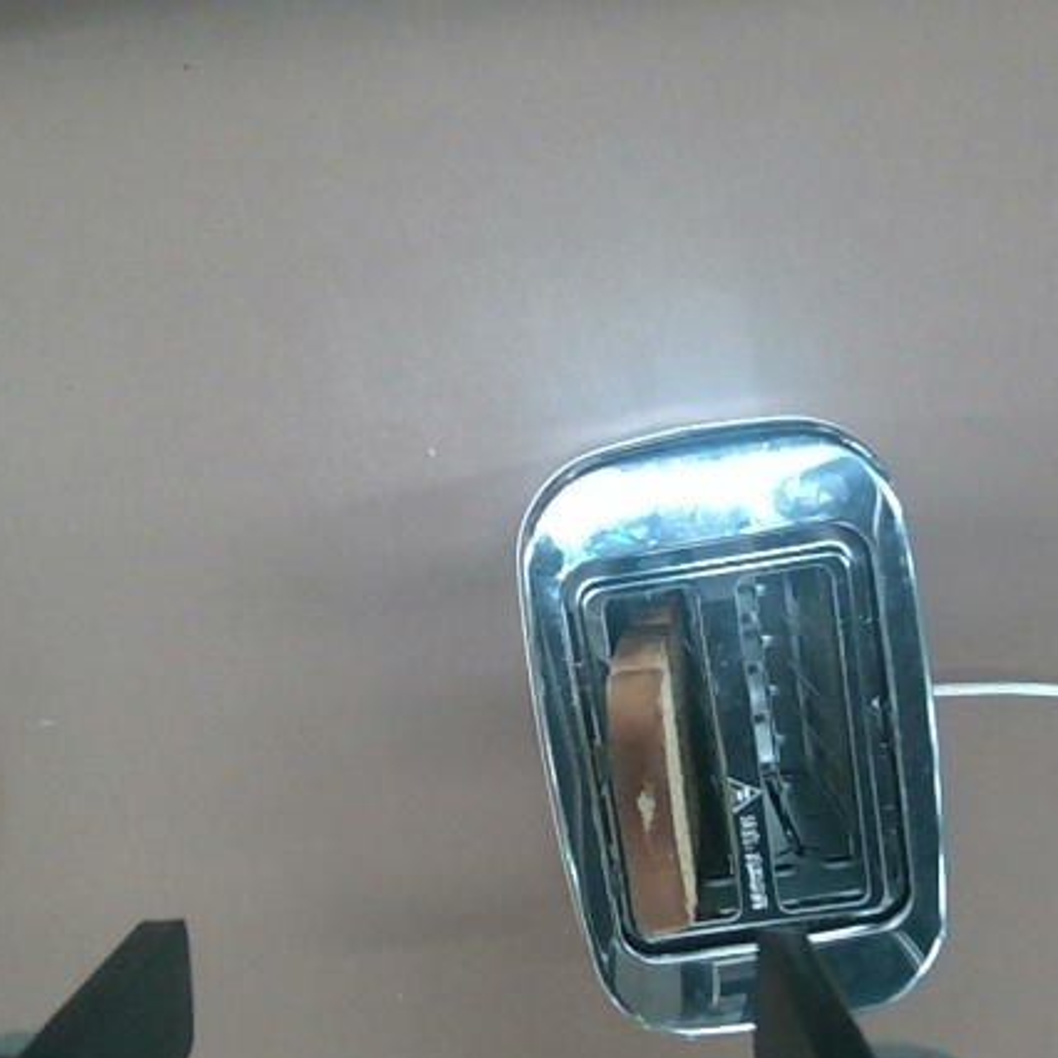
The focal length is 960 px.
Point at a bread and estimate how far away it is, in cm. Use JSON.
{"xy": [649, 746], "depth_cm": 33.7}
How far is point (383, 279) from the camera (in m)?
0.535
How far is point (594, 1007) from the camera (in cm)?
60.0
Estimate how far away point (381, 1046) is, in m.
0.612
